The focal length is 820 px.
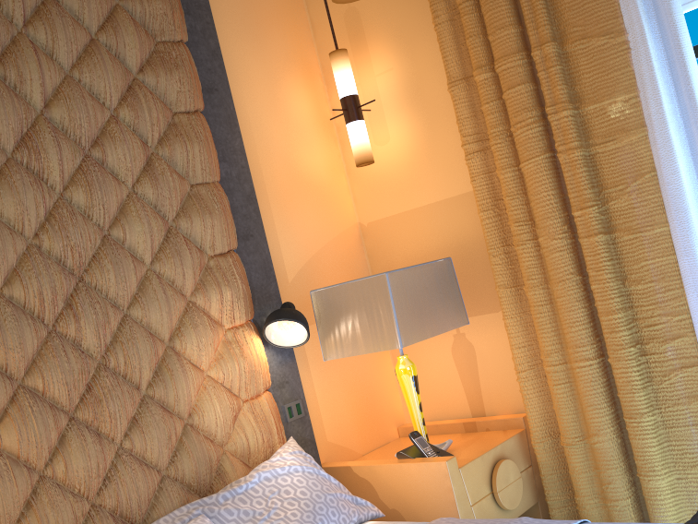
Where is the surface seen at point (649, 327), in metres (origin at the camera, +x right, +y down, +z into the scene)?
(1.12, 0.24, 3.07)

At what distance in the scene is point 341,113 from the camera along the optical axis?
159 inches

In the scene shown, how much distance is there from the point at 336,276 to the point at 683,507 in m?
1.75

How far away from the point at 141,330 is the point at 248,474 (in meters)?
0.69

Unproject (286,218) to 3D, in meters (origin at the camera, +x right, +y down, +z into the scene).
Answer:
(-0.28, -0.20, 3.68)

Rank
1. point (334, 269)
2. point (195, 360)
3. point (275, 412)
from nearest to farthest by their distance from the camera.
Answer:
point (195, 360), point (275, 412), point (334, 269)

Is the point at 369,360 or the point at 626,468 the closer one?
the point at 626,468

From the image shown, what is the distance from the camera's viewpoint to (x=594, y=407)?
3.16 m

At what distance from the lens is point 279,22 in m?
3.93

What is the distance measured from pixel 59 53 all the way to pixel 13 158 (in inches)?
17.5

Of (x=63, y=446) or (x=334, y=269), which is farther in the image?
(x=334, y=269)

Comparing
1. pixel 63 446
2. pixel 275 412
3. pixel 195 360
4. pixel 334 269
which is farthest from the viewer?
pixel 334 269

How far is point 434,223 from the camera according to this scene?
379 centimetres

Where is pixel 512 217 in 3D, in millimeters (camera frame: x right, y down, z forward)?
(649, -178, 3286)

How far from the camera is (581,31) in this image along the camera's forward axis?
10.1 ft

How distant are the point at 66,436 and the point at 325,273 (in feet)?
5.05

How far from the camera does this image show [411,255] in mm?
3889

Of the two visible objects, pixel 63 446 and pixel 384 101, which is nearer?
pixel 63 446

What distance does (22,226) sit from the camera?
2633 millimetres

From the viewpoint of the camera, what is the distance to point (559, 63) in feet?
10.2

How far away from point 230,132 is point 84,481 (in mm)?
1564

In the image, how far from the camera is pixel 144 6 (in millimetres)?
3193

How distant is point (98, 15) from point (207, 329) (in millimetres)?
1238
